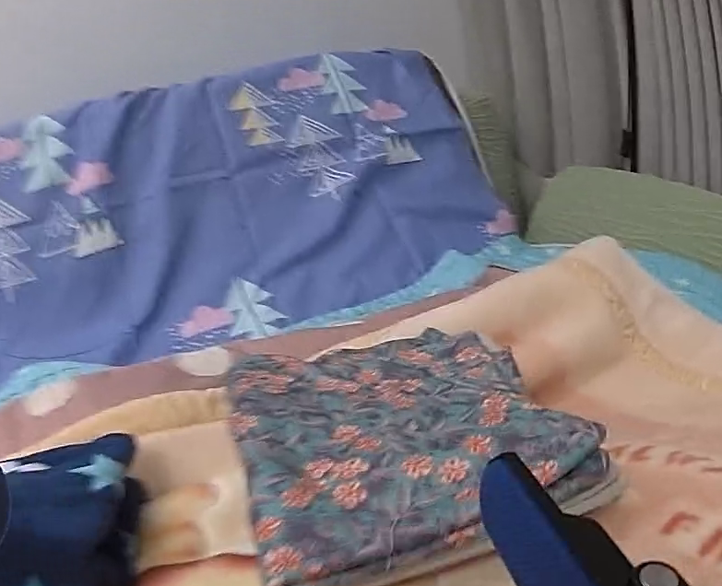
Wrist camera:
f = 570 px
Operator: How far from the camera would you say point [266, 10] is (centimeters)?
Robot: 118.1
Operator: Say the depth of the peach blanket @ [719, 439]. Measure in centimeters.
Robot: 40.1
